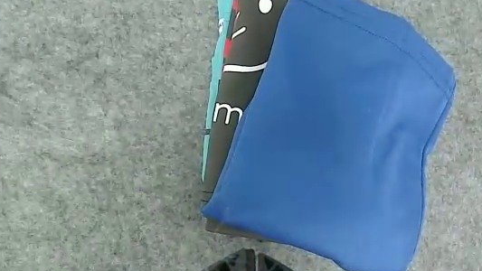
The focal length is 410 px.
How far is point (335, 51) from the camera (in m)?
0.266
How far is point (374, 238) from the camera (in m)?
0.267
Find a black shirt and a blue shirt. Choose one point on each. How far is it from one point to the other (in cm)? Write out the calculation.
Black shirt: at (248, 51), depth ≈ 27.8 cm
Blue shirt: at (339, 131), depth ≈ 26.7 cm
Offset across the image ≈ 8.3 cm
Depth offset = 27.8 - 26.7 = 1.1 cm
Total distance = √(offset across the image² + depth offset²) = √(8.3² + 1.1²) = 8.4 cm
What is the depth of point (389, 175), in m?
0.274
